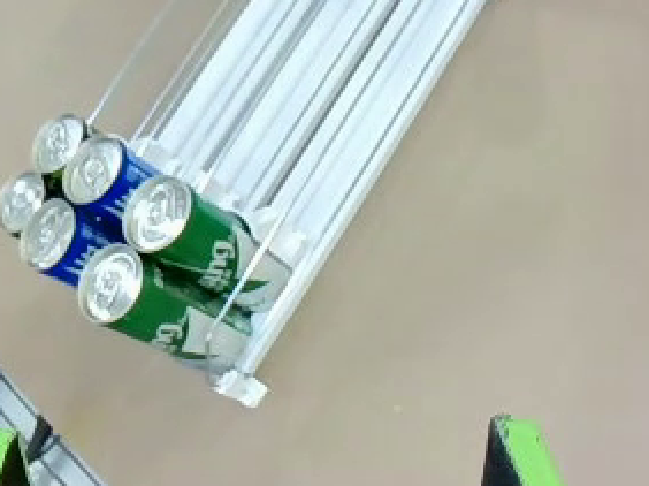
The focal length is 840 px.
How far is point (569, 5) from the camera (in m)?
0.588
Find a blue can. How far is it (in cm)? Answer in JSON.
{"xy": [102, 173], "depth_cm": 55.6}
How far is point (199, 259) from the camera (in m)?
0.520
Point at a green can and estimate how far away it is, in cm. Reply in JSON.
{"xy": [189, 236], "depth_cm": 50.5}
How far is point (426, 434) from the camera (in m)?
0.514
